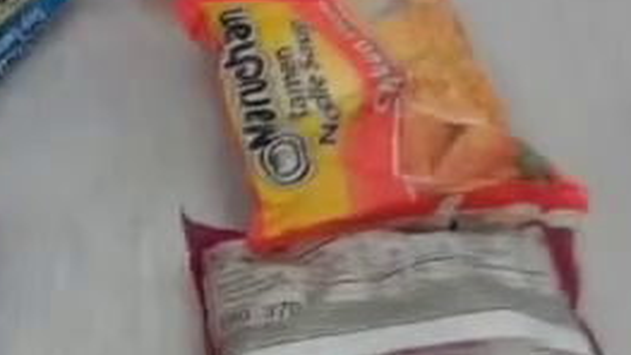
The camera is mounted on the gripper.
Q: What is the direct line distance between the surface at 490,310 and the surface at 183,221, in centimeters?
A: about 10.5 cm
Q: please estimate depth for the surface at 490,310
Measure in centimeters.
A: about 23.2 cm
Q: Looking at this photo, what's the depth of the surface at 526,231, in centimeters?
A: about 27.2 cm
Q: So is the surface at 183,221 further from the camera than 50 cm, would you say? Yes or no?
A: no
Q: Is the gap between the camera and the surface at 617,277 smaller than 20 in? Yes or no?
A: yes
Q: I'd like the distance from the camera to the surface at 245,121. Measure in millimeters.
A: about 277 mm
